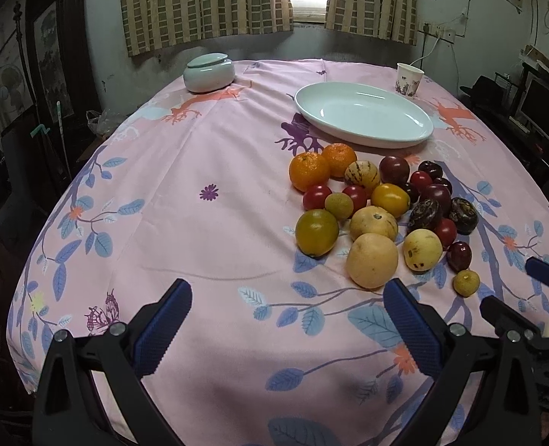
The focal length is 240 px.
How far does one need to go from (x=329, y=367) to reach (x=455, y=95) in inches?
63.22

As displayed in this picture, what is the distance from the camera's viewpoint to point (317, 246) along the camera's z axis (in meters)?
0.194

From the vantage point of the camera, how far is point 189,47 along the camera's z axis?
94.6 centimetres

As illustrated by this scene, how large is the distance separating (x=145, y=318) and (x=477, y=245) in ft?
1.026

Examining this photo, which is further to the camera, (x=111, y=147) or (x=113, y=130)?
(x=113, y=130)

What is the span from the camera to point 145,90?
1112 mm

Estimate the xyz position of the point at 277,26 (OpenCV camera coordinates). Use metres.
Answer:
(0.002, -0.920, 0.817)

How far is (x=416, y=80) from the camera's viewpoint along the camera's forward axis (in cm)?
40.8

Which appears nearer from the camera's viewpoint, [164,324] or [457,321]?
[164,324]

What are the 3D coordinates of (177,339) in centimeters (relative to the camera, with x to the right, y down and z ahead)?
(-7.9, 9.5, 16.2)

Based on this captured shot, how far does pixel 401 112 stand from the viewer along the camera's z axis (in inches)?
15.14

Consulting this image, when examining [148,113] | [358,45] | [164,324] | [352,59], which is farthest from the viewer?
[352,59]

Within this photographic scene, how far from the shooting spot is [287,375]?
141mm

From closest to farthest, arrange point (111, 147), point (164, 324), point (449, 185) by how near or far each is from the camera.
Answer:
point (164, 324)
point (449, 185)
point (111, 147)

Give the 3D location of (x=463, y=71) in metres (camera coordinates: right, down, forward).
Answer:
(1.117, -0.895, 0.821)

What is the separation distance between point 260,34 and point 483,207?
121.7 cm

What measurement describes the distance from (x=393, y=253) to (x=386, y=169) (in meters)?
0.127

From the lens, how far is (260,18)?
0.767 m

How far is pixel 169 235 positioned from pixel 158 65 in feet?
4.364

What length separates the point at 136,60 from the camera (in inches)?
38.06

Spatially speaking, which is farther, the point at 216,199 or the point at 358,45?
the point at 358,45

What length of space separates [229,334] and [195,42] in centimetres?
135.4

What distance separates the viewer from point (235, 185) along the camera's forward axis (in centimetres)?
27.6
